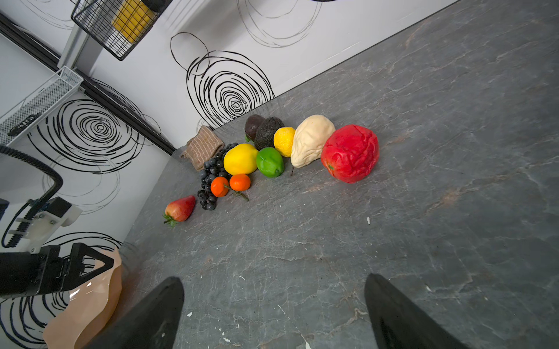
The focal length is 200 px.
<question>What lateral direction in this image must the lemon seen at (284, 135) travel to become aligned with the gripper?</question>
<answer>left</answer>
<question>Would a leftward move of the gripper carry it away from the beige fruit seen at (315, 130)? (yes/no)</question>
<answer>yes</answer>
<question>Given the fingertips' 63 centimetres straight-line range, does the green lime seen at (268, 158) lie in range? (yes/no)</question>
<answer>yes</answer>
